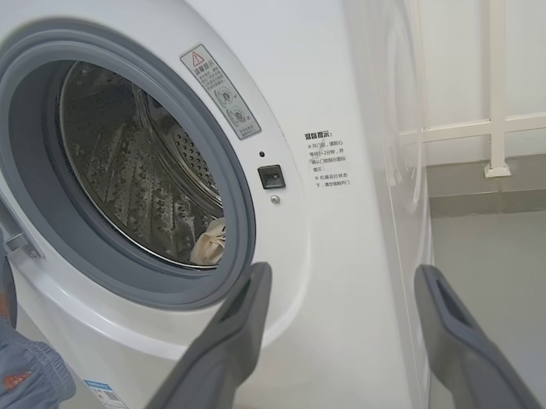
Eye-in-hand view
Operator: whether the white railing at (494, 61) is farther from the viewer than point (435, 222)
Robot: No
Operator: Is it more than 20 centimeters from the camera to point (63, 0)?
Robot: Yes
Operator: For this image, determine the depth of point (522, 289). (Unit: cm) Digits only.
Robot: 60.7
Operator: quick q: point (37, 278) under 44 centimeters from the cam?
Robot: No
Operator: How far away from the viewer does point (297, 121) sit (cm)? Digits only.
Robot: 25.8
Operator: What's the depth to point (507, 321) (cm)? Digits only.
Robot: 56.6
